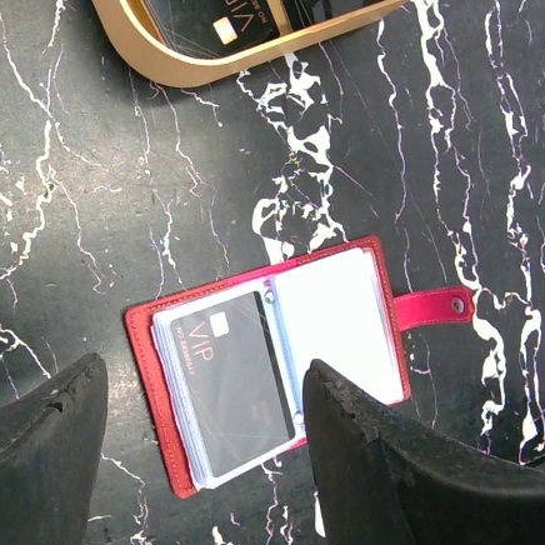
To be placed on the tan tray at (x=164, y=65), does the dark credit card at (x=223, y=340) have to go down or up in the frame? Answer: up
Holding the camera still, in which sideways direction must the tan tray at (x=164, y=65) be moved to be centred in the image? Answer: right
